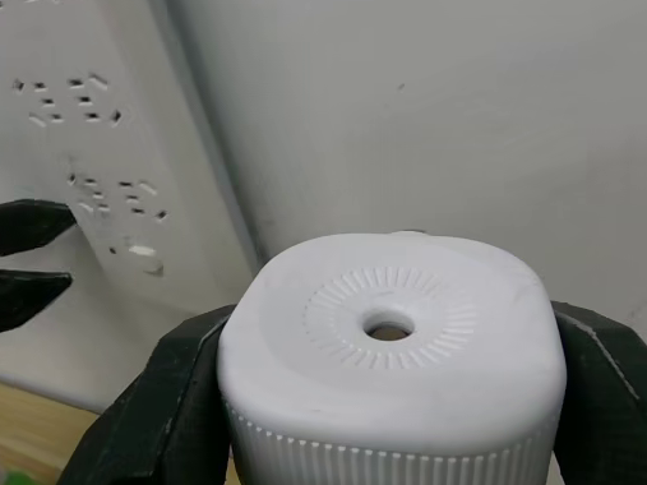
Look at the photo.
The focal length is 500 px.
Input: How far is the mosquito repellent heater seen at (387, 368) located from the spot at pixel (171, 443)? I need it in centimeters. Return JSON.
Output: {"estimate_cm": 3.1}
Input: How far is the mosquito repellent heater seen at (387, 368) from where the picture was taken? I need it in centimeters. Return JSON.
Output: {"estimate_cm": 7.2}
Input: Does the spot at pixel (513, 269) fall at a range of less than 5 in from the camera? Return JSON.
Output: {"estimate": true}
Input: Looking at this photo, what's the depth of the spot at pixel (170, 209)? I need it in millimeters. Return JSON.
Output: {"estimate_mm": 196}
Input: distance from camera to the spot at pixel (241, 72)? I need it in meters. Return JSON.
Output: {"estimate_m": 0.183}
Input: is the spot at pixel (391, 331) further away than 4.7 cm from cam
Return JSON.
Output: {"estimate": true}
